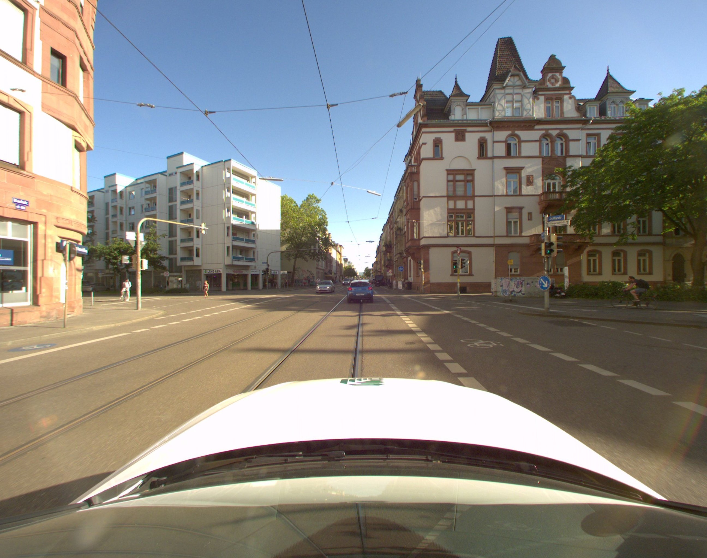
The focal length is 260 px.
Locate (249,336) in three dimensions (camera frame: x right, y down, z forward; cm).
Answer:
(-295, 158, 720)

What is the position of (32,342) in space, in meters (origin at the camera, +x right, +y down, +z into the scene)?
(-8.42, 1.66, 6.84)

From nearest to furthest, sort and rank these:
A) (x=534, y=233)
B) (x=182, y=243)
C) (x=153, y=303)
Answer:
(x=153, y=303)
(x=534, y=233)
(x=182, y=243)

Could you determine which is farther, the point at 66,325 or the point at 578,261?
the point at 578,261

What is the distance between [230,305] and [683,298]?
91.7 feet

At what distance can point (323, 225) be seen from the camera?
56.0 m

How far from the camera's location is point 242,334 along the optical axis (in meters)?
7.44

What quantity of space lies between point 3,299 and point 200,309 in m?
6.58

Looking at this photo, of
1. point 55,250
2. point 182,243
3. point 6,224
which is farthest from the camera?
point 182,243

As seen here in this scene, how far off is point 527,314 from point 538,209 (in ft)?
67.5

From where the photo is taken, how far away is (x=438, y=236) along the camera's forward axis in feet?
86.9

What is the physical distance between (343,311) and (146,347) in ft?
25.7

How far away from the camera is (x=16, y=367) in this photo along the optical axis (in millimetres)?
4856

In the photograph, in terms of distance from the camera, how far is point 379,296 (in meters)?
23.2

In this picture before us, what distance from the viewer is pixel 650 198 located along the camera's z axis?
54.0ft

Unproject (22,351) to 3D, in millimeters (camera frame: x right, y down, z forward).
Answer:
(-7490, 1632, 5894)

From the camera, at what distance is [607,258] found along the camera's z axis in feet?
85.6

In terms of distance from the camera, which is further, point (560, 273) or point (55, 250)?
point (560, 273)

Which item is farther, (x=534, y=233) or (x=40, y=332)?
(x=534, y=233)

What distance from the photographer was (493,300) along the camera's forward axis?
19.6 m

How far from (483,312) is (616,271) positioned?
989 inches

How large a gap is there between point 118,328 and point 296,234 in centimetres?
4380

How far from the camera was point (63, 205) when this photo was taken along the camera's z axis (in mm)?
9998
